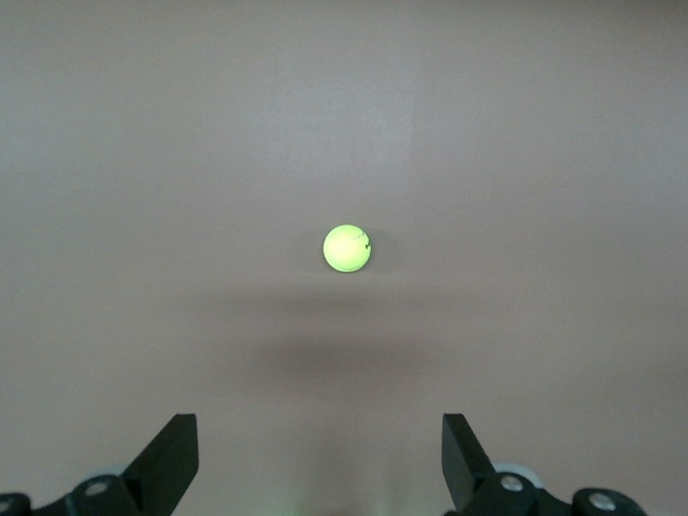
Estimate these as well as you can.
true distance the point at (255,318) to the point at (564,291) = 0.442 metres.
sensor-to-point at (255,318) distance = 0.595 metres.
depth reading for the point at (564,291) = 0.588 metres.
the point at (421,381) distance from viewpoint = 0.615 metres.
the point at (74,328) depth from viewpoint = 0.595 metres.
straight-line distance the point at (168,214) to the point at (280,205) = 0.153 metres.
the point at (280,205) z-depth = 0.564 metres.
